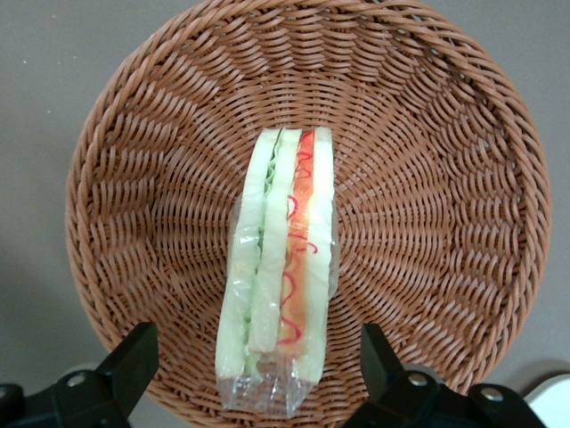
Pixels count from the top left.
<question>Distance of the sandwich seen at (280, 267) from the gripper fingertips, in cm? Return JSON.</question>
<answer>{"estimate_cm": 3.1}</answer>
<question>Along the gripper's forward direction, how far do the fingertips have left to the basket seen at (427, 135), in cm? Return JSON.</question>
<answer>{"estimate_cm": 9.6}</answer>
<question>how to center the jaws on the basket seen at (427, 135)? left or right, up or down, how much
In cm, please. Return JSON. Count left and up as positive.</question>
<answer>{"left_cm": -11.2, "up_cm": 9.7}</answer>
